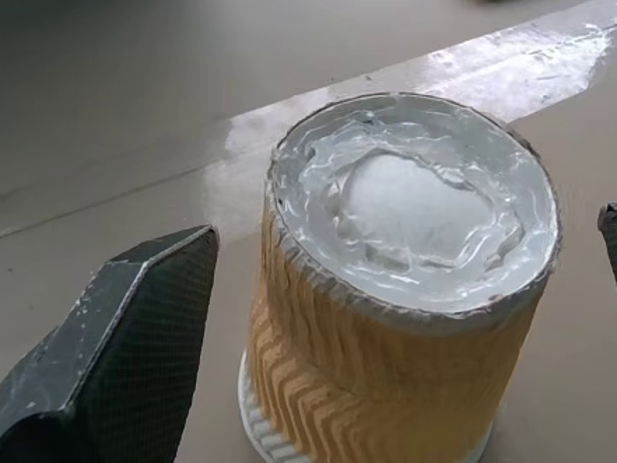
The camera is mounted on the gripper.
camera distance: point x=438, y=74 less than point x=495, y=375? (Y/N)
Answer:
N
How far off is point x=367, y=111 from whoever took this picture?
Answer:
108 mm
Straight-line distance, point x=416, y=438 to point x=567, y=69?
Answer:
225 mm
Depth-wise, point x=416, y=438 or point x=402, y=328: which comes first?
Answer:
point x=402, y=328
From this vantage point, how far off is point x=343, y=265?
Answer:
89 mm
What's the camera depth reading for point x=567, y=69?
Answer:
263 mm
